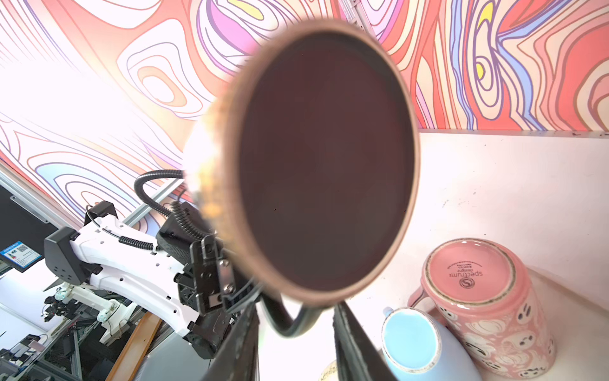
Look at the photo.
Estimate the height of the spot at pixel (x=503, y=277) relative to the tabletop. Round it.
12cm
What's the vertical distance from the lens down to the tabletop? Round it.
35cm
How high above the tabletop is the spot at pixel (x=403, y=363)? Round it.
11cm
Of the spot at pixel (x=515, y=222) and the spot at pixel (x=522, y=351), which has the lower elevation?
The spot at pixel (x=515, y=222)
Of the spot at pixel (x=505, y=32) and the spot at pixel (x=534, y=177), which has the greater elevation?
The spot at pixel (x=505, y=32)
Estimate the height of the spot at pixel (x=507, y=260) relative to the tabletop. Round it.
12cm
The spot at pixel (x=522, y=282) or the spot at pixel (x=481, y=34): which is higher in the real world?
The spot at pixel (x=481, y=34)
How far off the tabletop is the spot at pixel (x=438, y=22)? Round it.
25cm
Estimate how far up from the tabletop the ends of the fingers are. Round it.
29cm
